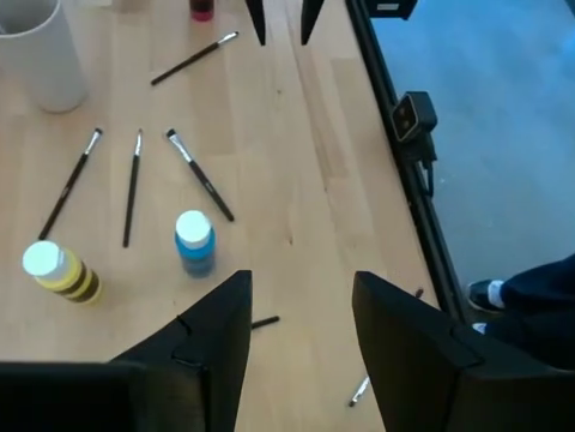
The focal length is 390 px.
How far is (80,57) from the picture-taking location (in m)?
0.467

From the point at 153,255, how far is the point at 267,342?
14.3 cm

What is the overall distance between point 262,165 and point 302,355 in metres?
0.211

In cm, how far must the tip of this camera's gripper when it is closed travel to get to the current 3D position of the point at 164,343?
5.3

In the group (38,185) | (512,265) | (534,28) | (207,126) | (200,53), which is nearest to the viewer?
(38,185)

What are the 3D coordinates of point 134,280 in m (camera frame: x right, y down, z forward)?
(-0.151, 0.063, 0.373)

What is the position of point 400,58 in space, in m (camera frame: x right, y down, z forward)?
(0.486, -0.680, 1.704)

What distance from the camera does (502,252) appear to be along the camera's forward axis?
139.5 centimetres

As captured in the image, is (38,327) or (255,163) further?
(255,163)

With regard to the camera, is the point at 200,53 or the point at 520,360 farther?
the point at 200,53

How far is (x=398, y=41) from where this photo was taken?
5.716 ft

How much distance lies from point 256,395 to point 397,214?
0.246 m

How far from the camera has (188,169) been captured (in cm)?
42.9

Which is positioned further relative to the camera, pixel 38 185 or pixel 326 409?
pixel 38 185

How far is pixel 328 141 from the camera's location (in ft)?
1.557

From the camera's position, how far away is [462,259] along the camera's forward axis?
1361 mm

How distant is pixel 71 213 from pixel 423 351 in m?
0.406

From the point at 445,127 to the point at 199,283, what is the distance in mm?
1461

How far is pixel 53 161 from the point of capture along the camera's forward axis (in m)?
0.408

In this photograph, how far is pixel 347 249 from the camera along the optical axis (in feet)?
1.386

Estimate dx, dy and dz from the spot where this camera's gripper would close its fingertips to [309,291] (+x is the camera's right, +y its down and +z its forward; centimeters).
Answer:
(1.8, 5.6, 28.8)

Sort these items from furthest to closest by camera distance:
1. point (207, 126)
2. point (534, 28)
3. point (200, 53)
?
1. point (534, 28)
2. point (200, 53)
3. point (207, 126)

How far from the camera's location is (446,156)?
1.528m

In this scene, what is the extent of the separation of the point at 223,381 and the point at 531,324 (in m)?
1.265

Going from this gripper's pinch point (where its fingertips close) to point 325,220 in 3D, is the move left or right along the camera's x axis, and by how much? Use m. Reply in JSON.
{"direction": "right", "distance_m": 0.037}

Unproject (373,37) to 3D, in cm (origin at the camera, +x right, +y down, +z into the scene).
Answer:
(11.9, -24.9, 55.1)

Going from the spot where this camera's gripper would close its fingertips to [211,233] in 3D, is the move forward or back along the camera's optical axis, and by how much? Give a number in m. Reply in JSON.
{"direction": "forward", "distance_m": 0.204}
